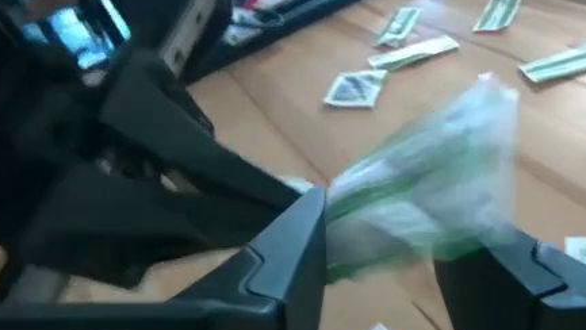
### With the green-and-white strip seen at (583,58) as the goal, is the required motion of the white packet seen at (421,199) to the left or to the right in the image?
(a) left
(b) right
(b)

### Take the green-and-white strip as the reference point: in the frame, is the white packet up or down from it?
(a) down
(b) up
(a)

### If the white packet were pushed to the green-and-white strip, would it move closer to the viewer or farther from the viewer?
(a) closer
(b) farther
(b)

